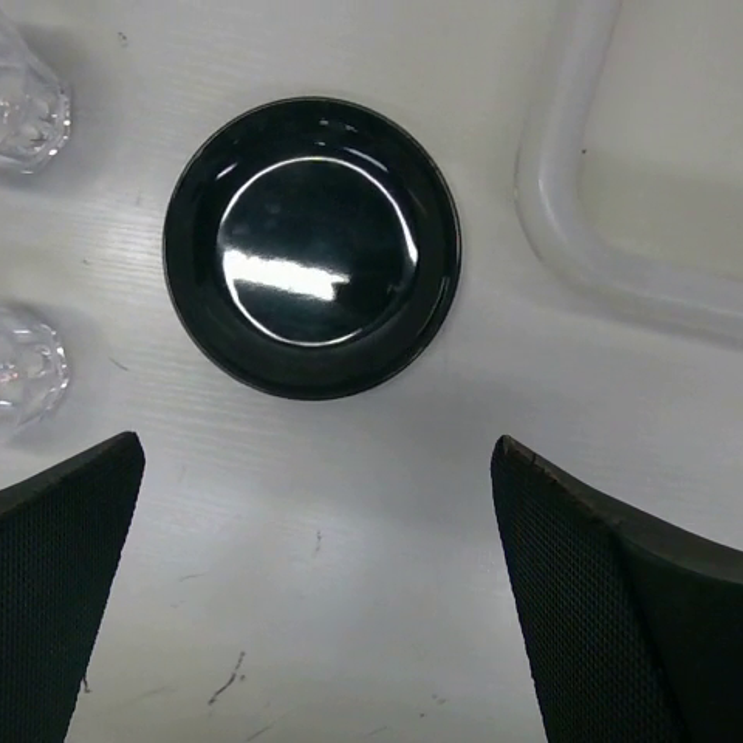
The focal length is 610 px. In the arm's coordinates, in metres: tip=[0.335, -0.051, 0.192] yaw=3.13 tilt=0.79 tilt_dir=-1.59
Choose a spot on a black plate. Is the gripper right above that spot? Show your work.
Black plate: pixel (311, 248)
Spot straight below the gripper: (327, 379)
Gap right in the image ≈ -0.009 m
Gap up in the image ≈ 0.068 m
Image right, in the arm's axes = (cos(yaw), sin(yaw)) = (cos(3.13), sin(3.13)) = (-1.000, 0.012)
Image up, in the arm's axes = (-sin(yaw), cos(yaw)) = (-0.012, -1.000)
Move = gap right · image right + gap up · image up = -0.009 · (-1.000, 0.012) + 0.068 · (-0.012, -1.000) = (0.008, -0.068) m
New position = tip + move = (0.335, -0.051) + (0.008, -0.068) = (0.343, -0.119) m
Length of the move = √(0.008² + (-0.068)²) = 0.068 m
Lined up (within 0.02 m)? 0.068 ≥ 0.02, so no
